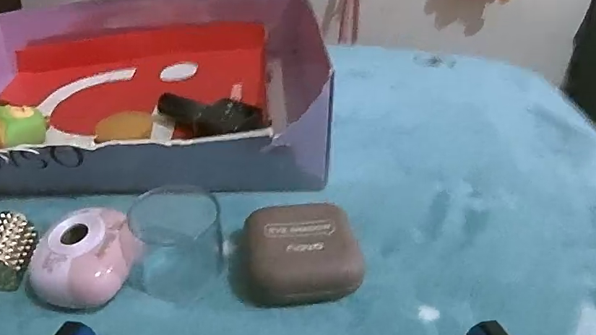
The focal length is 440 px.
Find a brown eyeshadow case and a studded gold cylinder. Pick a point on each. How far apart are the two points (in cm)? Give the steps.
Brown eyeshadow case: at (304, 256), depth ≈ 17.6 cm
Studded gold cylinder: at (7, 250), depth ≈ 17.2 cm
Gap in the image plane ≈ 13.2 cm
Depth gap = 17.6 − 17.2 = 0.4 cm
Distance = √(gap in the image plane² + depth gap²) = √(13.2² + 0.4²) = 13.2 cm
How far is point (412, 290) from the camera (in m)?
0.183
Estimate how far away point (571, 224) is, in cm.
21.6
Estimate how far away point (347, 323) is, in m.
0.171
